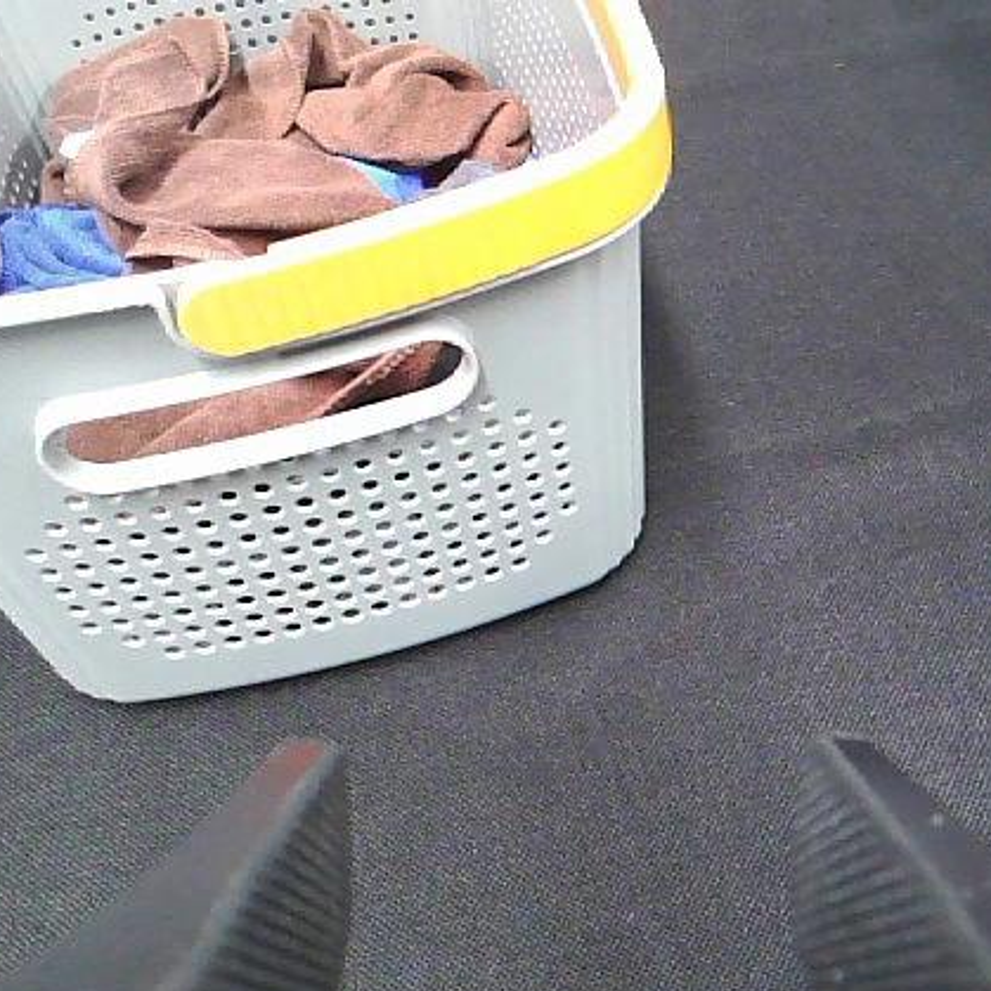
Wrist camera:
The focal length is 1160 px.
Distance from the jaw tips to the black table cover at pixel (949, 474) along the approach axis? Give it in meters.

0.341 m more.

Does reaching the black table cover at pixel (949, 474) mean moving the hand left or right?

Right, that's it.

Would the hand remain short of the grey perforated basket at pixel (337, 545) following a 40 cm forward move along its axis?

no

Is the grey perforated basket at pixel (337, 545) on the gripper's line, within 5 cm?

no

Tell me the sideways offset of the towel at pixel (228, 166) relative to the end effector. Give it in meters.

0.129 m to the left.

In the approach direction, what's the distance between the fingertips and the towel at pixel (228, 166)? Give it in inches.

15.3 in from the fingertips.

